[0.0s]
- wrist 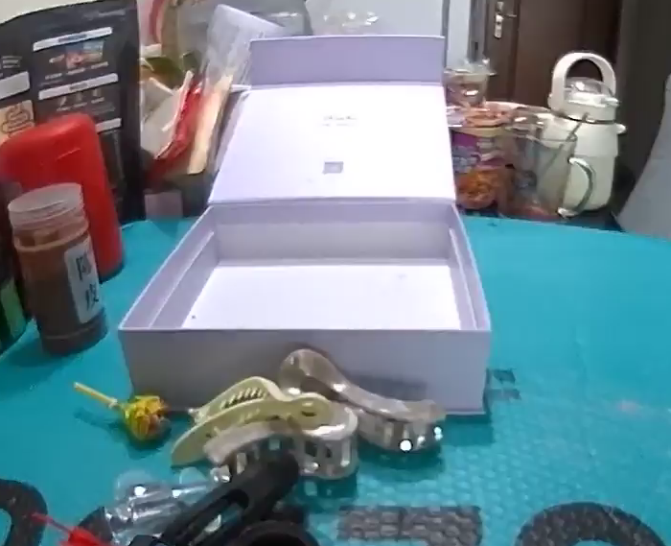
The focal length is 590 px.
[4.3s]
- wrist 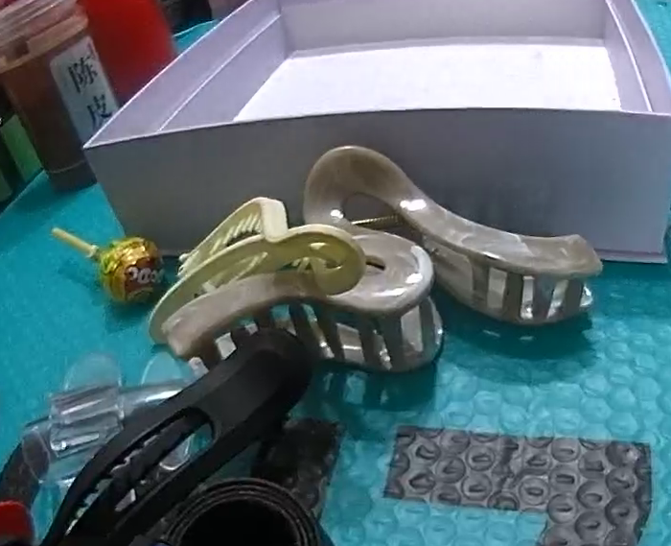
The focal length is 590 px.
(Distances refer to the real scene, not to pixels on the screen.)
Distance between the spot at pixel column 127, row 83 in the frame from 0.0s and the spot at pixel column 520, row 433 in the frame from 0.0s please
Somewhere around 51.4 centimeters.
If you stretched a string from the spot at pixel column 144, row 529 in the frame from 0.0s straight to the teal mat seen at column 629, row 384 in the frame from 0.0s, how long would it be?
Approximately 31.0 centimeters.
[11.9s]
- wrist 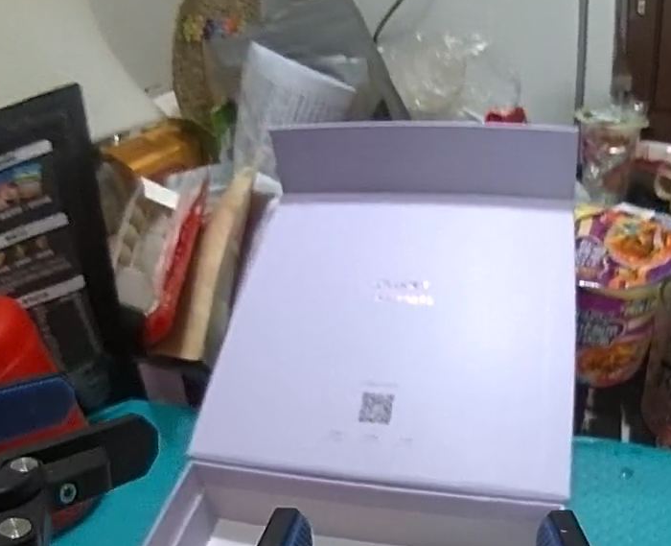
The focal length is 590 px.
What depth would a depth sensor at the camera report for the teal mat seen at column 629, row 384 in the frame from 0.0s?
About 35.3 centimeters from the camera.
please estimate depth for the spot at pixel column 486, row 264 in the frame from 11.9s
Roughly 37.3 centimeters.
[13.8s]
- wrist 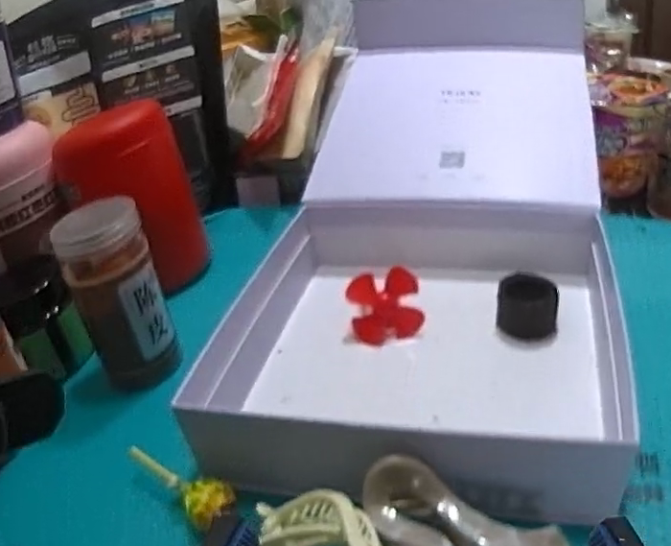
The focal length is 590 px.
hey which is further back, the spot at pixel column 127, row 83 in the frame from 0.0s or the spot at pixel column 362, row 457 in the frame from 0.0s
It's the spot at pixel column 127, row 83 in the frame from 0.0s.
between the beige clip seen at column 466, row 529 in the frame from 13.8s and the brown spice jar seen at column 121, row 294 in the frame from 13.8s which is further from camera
That's the brown spice jar.
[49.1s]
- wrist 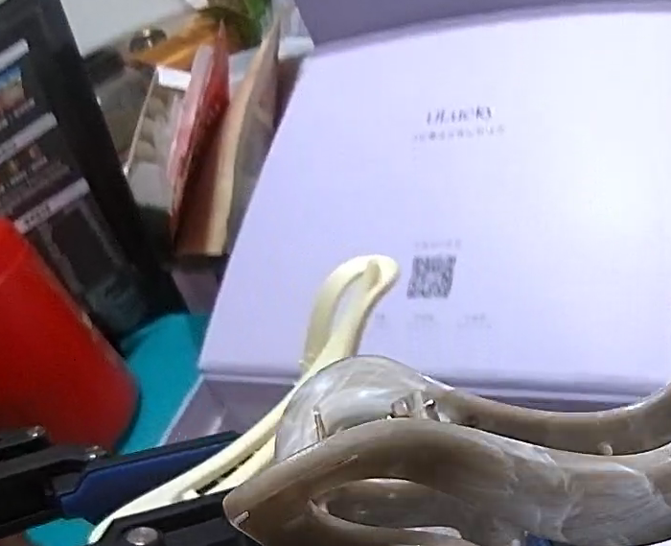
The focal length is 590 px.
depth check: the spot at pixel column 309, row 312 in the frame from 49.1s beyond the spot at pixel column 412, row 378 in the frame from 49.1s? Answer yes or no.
yes
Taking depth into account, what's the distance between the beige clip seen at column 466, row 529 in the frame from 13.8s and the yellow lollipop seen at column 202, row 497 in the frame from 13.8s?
I'd say 12.8 centimeters.
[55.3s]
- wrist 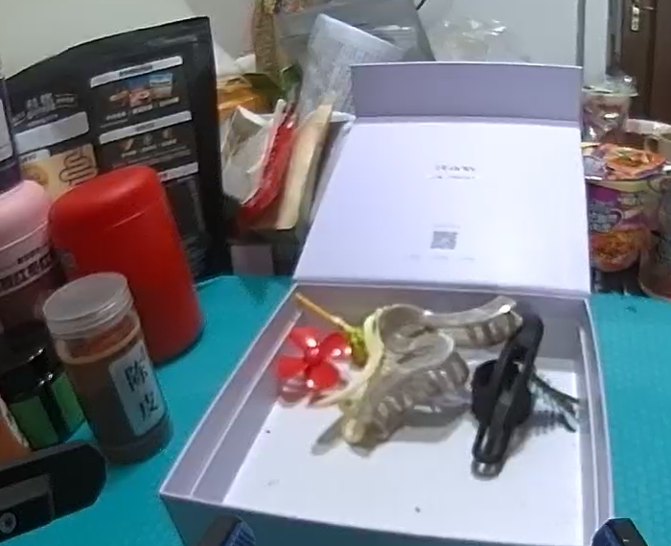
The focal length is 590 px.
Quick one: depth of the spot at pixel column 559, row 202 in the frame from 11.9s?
Somewhere near 39.6 centimeters.
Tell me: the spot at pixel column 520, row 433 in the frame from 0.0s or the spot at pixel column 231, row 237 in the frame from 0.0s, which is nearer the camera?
The spot at pixel column 520, row 433 in the frame from 0.0s is the nearer one.
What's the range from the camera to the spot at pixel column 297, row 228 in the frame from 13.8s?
Estimated at 43.7 centimeters.
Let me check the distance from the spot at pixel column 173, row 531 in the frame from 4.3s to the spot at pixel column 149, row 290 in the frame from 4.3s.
Straight line: 11.8 centimeters.
